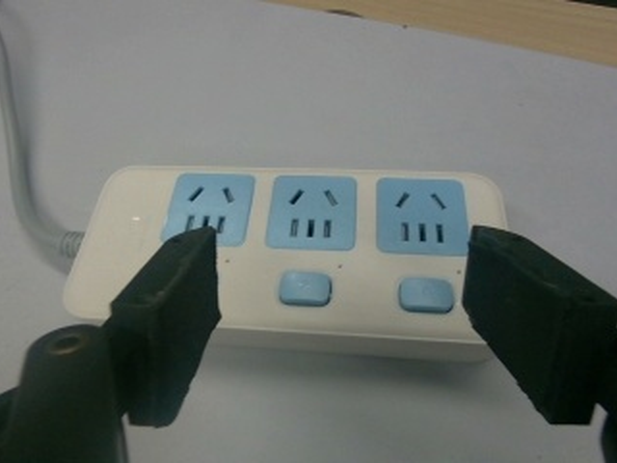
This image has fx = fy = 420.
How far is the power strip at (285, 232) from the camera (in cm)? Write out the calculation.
True span ≈ 7.1 cm
Endpoints: (279, 346), (289, 171)
Span in the image = √((289 - 279)² + (346 - 171)²) = 175 px
Distance = focal length × true span / span in the image = 420 × 7.1 / 175 = 17.0 cm
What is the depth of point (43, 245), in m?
0.204
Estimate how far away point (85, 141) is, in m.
0.238
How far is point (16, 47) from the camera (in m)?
0.292
